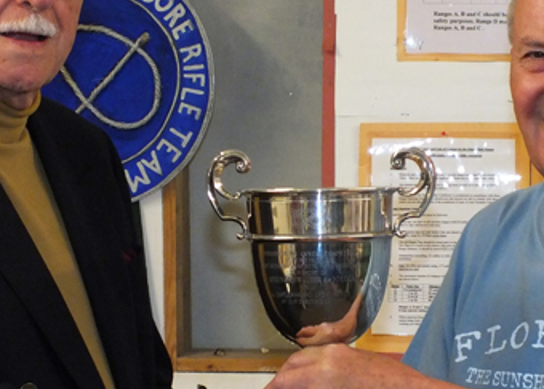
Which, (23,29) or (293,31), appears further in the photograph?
(293,31)

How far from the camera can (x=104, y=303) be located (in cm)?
177

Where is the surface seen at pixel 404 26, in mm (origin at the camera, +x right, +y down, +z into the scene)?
(318, -403, 2725)

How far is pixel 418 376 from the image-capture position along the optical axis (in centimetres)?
147

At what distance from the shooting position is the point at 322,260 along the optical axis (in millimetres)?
1639

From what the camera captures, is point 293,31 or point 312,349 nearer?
point 312,349

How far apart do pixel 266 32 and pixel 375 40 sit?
300mm

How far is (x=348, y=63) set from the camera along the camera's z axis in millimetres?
2735

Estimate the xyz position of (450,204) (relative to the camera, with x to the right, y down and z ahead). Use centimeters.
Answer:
(43, 2, 272)

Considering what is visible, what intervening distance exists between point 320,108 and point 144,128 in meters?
0.45

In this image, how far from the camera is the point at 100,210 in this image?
1926 mm

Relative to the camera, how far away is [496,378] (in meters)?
1.62

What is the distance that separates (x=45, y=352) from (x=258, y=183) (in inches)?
53.2

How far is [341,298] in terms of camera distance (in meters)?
1.65

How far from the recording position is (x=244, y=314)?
9.51 ft

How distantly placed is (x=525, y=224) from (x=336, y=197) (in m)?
0.33

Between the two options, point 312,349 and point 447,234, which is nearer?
point 312,349

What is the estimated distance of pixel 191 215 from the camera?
2910mm

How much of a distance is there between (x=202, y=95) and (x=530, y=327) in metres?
1.34

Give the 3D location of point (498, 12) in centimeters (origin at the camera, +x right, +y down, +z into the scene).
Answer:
(54, -43, 270)

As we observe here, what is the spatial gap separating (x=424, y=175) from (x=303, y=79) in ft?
3.96
